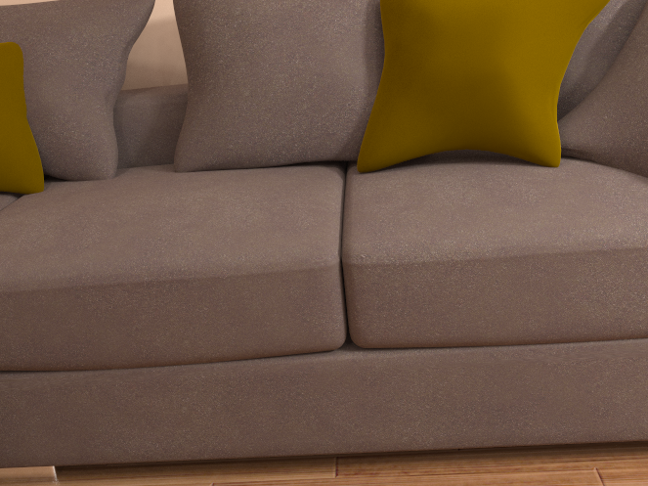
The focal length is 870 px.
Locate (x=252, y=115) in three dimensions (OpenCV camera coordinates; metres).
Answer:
(-0.21, -0.36, 2.47)

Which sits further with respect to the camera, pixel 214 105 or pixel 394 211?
pixel 214 105

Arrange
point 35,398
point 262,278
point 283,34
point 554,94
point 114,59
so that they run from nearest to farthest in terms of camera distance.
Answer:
point 262,278 → point 35,398 → point 554,94 → point 283,34 → point 114,59

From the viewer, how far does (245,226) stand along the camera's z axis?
1991 mm

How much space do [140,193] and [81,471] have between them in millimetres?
731

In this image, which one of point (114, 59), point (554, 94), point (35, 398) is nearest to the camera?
point (35, 398)

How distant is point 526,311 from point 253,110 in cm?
102

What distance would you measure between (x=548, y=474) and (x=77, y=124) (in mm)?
1657

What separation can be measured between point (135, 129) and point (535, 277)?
4.85 feet

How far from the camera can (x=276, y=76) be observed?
244cm

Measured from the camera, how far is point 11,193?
8.56 ft

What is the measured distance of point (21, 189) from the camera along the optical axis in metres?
2.56

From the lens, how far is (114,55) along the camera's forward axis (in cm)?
269

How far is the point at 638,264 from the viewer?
181 centimetres

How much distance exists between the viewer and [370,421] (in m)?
1.97

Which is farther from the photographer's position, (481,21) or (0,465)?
(481,21)

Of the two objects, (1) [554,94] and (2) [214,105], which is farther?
(2) [214,105]

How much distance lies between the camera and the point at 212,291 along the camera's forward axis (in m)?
1.86

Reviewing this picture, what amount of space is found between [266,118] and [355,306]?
2.63 feet

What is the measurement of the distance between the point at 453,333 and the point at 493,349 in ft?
0.31

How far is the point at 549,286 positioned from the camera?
1829 mm

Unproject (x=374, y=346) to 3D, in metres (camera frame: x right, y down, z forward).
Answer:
(0.11, 0.23, 1.91)

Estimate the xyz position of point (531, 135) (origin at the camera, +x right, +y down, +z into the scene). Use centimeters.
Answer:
(50, -26, 214)
